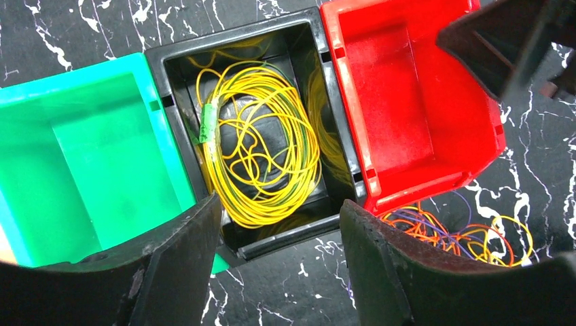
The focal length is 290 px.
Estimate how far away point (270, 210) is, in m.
0.250
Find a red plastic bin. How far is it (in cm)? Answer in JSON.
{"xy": [422, 112], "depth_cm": 29.9}
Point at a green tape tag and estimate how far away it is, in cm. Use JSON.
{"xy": [208, 115], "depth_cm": 22.0}
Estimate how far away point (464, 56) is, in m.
0.209
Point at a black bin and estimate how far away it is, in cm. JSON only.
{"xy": [282, 41], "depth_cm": 23.0}
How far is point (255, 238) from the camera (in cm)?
22.5
